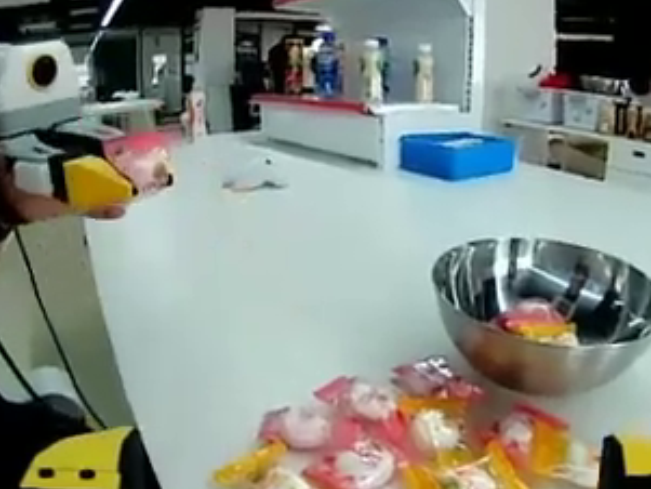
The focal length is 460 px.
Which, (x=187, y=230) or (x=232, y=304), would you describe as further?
(x=187, y=230)

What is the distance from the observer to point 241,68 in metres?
7.26

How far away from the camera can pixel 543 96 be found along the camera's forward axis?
2.56m

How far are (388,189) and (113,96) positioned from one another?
6.59 meters

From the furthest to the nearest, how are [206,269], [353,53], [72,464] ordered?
[353,53]
[206,269]
[72,464]

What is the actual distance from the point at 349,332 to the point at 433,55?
3.666ft

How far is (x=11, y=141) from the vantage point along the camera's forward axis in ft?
0.85

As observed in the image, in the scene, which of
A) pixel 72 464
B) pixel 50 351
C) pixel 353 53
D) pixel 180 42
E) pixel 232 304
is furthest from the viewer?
pixel 180 42

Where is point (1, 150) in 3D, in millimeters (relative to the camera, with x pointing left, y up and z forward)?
(230, 62, 256)

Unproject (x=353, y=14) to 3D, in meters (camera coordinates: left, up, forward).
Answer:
(-0.089, 0.800, 1.441)

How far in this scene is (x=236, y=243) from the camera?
67.2cm

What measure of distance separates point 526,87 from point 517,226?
237.8 centimetres

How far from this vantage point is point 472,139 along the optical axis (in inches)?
45.89

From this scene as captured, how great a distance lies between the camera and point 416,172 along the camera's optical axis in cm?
111.6

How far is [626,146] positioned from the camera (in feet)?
6.67

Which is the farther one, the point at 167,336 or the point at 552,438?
the point at 167,336

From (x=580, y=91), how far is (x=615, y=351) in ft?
8.88

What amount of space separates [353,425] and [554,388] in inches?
5.63

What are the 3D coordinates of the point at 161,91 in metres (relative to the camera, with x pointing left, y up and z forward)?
(2.670, 2.403, 6.693)

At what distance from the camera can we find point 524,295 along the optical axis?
388 millimetres

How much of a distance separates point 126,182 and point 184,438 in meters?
0.19

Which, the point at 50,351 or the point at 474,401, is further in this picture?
the point at 50,351

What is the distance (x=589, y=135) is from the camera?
7.389ft
